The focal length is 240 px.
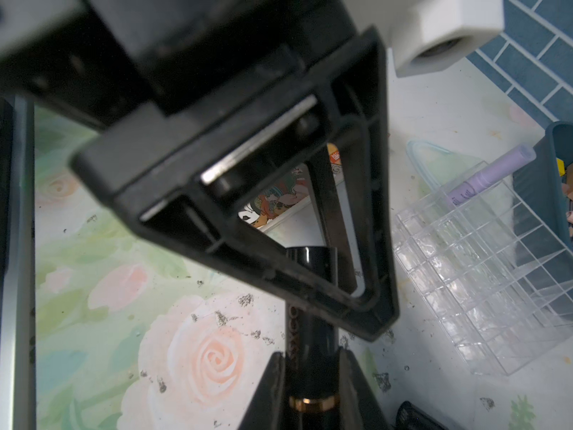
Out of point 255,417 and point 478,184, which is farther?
point 478,184

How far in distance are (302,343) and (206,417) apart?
14.6 centimetres

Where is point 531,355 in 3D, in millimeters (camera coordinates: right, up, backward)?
(240, -128, -212)

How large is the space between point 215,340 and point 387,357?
0.146 meters

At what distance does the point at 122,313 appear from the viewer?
0.203 metres

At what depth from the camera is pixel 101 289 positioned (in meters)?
0.210

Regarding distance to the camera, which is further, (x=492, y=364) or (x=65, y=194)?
(x=65, y=194)

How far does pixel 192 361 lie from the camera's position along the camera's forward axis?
190 millimetres

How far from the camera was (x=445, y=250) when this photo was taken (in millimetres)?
255

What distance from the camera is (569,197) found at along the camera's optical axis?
0.279 m

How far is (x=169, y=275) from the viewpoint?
220 mm

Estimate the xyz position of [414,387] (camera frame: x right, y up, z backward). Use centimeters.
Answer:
(10.9, -13.6, -19.1)

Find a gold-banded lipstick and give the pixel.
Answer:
(310, 334)

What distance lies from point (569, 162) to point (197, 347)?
52.0cm

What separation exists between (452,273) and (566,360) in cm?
13.0

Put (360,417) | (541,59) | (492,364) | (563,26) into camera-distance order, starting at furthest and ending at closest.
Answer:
(541,59) → (563,26) → (492,364) → (360,417)

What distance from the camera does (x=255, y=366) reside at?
0.626 ft

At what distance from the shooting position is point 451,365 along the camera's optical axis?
202 millimetres
